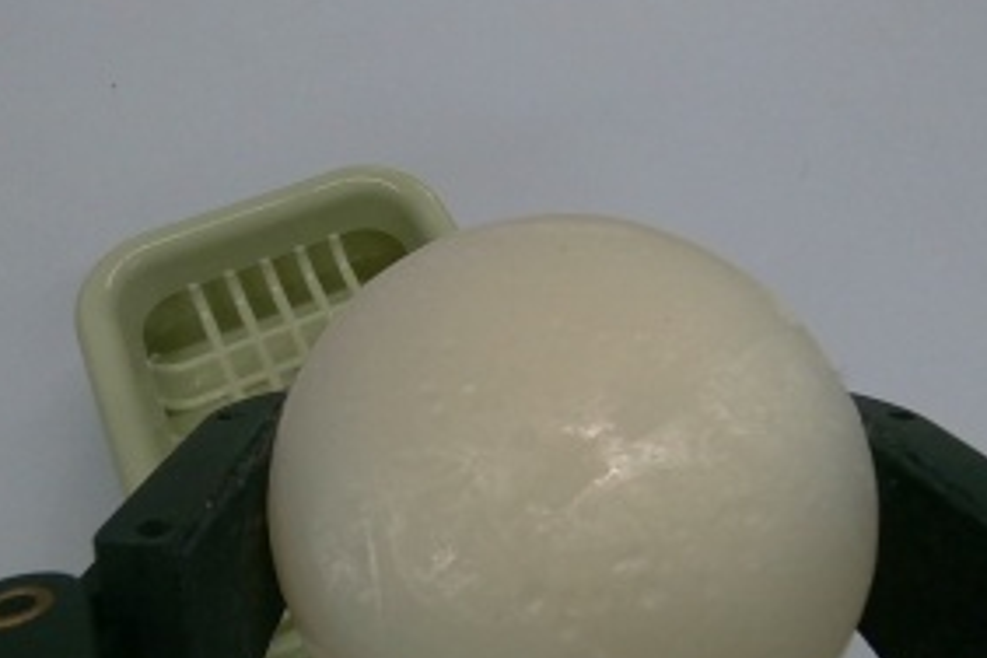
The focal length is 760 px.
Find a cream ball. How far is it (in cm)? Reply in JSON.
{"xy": [572, 474], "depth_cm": 6.8}
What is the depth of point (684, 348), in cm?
7.4
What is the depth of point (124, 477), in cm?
14.5
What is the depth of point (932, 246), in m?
0.220
